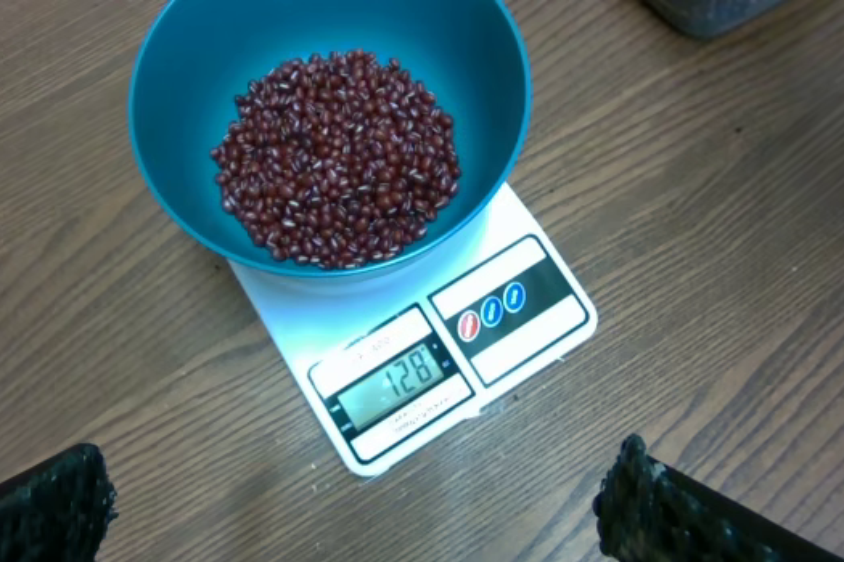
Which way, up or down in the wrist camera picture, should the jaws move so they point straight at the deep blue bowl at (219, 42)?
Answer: Up
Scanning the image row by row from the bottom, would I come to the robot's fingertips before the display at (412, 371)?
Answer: Yes
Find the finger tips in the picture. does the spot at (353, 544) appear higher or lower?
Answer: Lower
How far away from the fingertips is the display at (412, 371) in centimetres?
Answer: 17.2 centimeters
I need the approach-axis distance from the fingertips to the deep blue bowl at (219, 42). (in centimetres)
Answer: 21.4 centimeters
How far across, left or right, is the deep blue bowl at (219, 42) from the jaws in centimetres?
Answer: 7.2 centimeters left
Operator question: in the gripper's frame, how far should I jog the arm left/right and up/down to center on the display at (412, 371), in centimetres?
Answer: 2.4 centimeters right / 8.2 centimeters down
